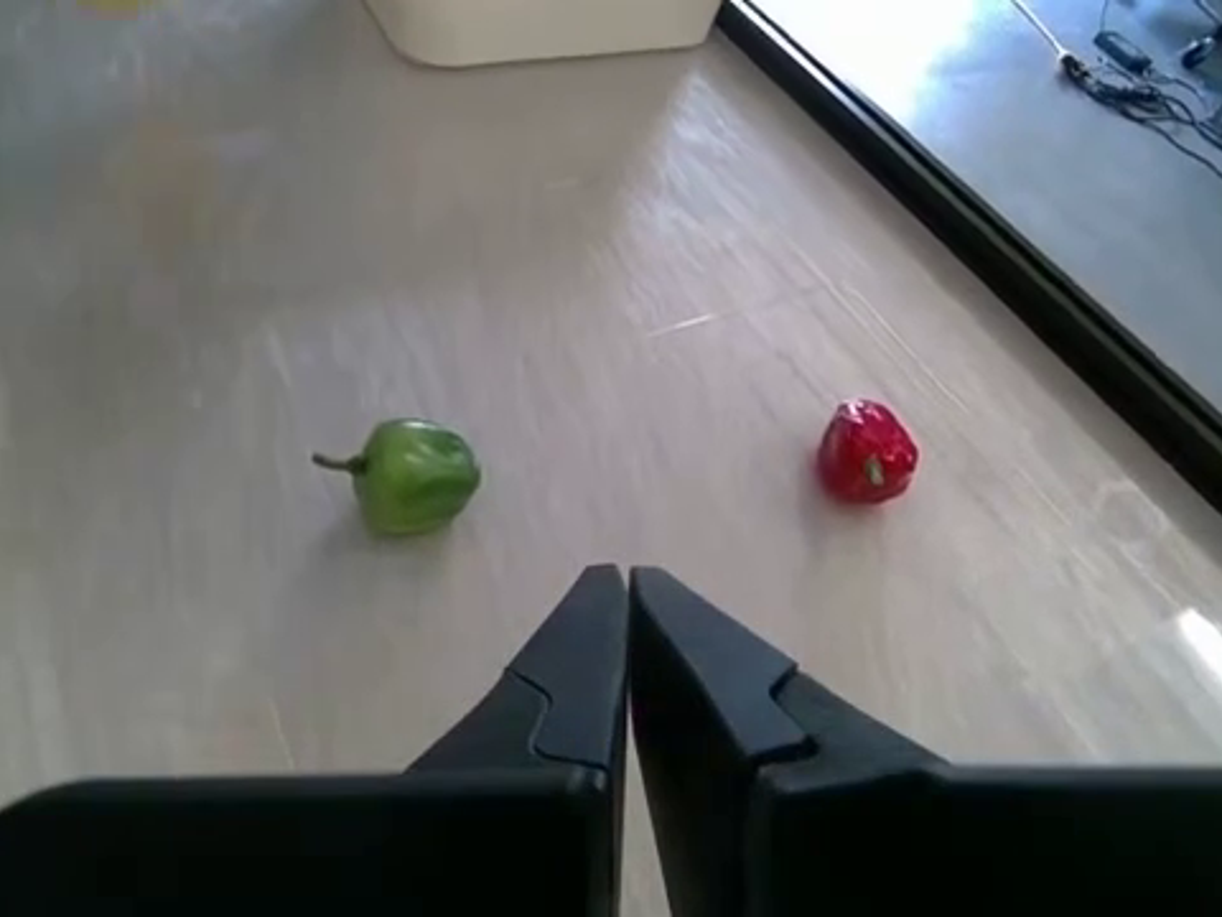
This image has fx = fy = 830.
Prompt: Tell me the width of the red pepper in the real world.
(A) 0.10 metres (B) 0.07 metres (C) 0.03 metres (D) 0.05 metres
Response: C

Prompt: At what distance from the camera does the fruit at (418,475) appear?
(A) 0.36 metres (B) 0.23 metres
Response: B

